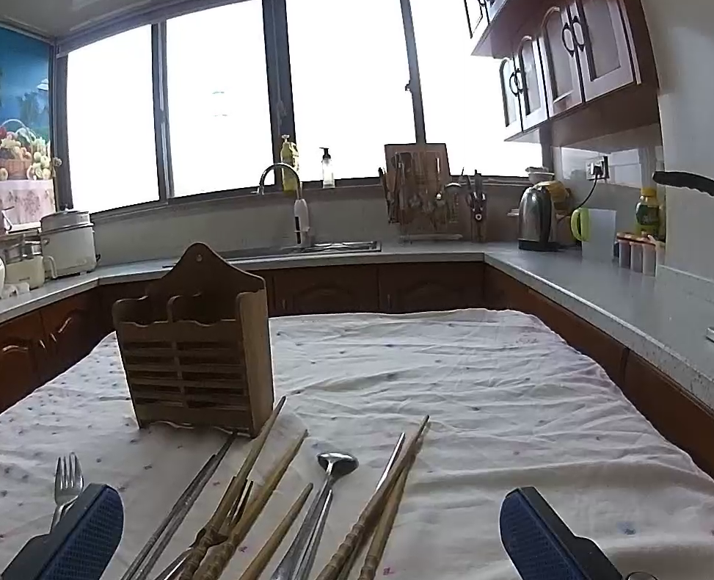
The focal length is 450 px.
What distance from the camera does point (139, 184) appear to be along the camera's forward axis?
2.181 metres

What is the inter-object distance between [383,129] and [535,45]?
907 millimetres

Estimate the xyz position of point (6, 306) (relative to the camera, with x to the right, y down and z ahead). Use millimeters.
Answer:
(-1081, 11, 1096)

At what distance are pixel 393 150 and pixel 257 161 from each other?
28.51 inches

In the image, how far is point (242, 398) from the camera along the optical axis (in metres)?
0.402

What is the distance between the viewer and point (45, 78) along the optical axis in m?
1.923

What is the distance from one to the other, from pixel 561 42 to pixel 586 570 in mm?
1522

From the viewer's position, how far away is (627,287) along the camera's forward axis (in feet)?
2.681

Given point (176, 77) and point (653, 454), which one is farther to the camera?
point (176, 77)

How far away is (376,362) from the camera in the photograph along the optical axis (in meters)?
0.596

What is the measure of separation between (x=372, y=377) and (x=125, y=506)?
1.064ft

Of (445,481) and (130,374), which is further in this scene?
(130,374)

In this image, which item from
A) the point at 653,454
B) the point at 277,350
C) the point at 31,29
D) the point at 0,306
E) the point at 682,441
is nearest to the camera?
the point at 653,454

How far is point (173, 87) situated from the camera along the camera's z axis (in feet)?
6.876

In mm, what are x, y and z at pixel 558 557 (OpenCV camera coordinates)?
(41, 50, 71)

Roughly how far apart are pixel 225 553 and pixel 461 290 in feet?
4.353

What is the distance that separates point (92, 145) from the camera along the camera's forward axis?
2146 millimetres

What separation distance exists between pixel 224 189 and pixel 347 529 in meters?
2.060

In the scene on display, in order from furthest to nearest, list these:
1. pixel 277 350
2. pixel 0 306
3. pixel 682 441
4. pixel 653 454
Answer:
pixel 0 306, pixel 277 350, pixel 682 441, pixel 653 454

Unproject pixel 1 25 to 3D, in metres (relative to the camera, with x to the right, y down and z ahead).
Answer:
(-1.727, -1.477, 1.474)

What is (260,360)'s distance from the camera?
0.425 meters

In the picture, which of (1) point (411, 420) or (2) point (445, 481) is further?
(1) point (411, 420)

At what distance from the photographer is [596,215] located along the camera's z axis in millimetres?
1246
